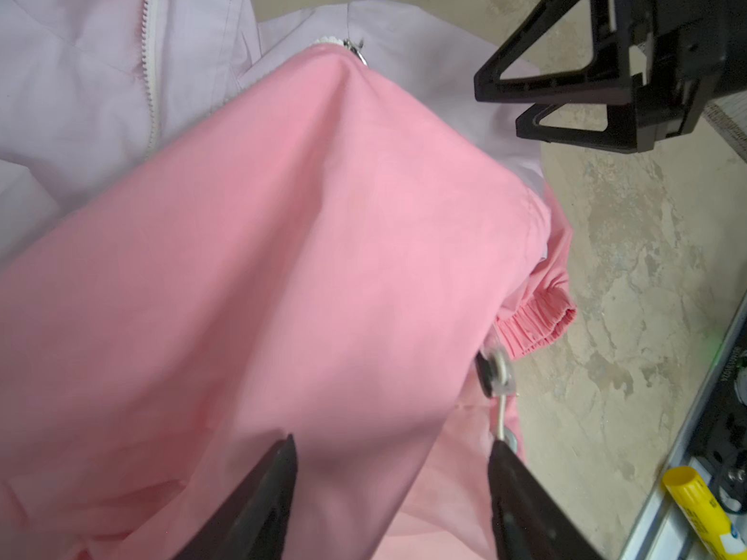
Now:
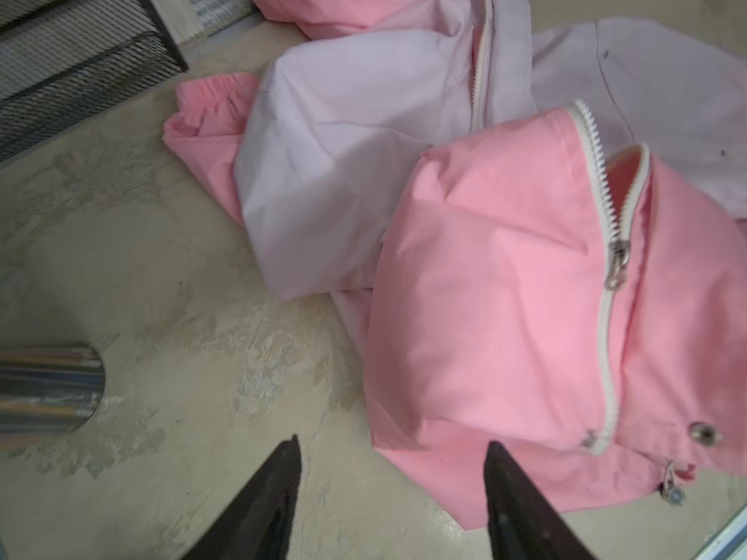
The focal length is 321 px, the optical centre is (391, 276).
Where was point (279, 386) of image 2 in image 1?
out of view
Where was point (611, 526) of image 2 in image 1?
out of view
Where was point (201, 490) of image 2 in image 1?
out of view
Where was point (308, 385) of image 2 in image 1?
out of view
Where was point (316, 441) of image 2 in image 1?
out of view
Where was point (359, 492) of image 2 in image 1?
out of view
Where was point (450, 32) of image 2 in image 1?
out of view
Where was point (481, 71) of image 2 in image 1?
[145, 46]
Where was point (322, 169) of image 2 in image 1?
out of view
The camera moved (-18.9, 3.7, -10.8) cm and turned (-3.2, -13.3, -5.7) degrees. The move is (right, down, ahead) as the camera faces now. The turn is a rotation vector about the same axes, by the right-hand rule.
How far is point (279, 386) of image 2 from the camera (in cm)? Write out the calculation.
Same point in image 1: out of view, so can't triangulate
Depth by eye ≈ 31.8 cm
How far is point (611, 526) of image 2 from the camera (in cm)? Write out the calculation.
Same point in image 1: out of view, so can't triangulate
Depth by eye ≈ 29.9 cm
